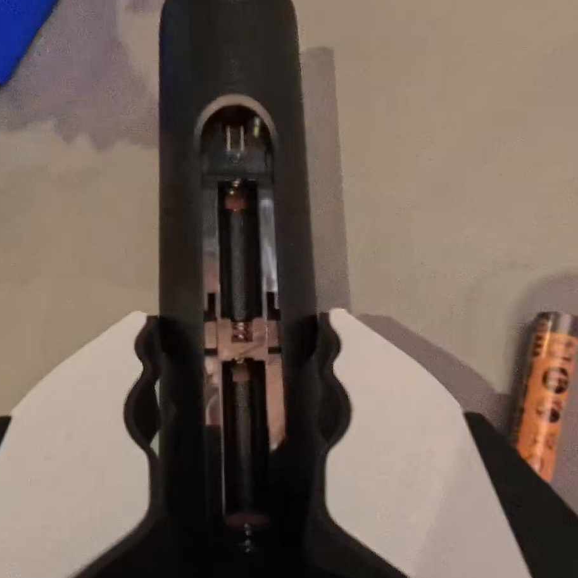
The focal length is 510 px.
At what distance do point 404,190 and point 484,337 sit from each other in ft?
0.180

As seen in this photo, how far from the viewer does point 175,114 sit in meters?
0.150

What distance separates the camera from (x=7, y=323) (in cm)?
25.6

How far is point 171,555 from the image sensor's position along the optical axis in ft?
0.369

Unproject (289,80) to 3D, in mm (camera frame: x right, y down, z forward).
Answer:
(-1, -59, 157)

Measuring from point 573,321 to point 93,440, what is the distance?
115 millimetres

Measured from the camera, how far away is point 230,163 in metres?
0.143

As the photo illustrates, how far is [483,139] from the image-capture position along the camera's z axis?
166 mm

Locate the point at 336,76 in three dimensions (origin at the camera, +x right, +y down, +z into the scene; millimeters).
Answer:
(16, -77, 200)

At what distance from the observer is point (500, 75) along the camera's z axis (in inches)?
6.71

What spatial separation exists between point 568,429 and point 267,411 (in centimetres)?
7.6

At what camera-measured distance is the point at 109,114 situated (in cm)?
26.1

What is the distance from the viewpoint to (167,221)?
14.3 centimetres

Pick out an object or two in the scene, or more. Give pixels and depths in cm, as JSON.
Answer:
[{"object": "black remote", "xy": [228, 52], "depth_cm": 15.1}, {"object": "grey table", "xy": [491, 0], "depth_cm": 17.9}]
